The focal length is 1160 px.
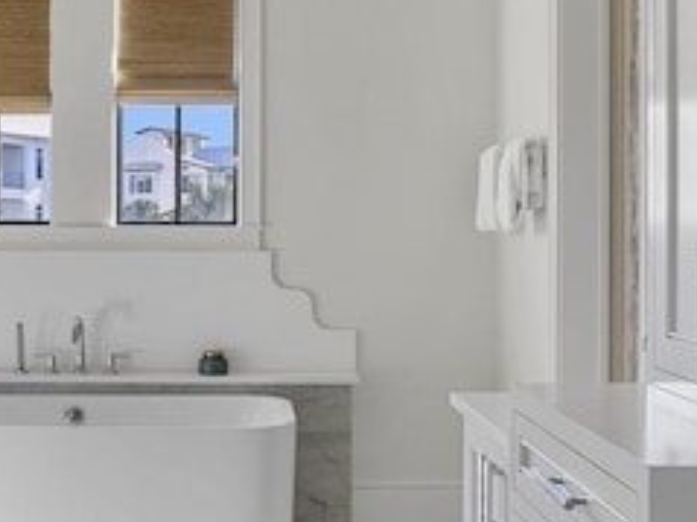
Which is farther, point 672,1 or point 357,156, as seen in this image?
point 357,156

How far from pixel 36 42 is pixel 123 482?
200 centimetres

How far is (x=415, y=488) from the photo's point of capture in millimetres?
4915

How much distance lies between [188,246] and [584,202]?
1713 mm

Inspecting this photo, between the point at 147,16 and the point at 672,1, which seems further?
the point at 147,16

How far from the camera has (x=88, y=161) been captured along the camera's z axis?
15.8 feet

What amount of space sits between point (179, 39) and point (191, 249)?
901 millimetres

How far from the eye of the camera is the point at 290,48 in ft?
15.9

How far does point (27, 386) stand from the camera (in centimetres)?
454

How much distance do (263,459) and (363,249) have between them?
1.25 m

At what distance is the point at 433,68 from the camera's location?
4.89m

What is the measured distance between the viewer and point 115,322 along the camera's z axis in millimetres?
4783

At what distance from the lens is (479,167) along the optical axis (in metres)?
4.78

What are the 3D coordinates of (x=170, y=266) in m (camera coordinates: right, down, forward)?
(-0.75, 0.02, 4.81)

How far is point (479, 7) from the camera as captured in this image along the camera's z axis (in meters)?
4.90

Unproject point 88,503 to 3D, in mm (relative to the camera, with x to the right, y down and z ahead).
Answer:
(-893, 829, 3915)

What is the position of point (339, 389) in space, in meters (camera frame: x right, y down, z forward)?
(-0.04, 0.52, 4.76)

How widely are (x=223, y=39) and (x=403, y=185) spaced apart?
3.25 feet

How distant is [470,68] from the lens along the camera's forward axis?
4905 millimetres

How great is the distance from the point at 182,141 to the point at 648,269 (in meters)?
3.11
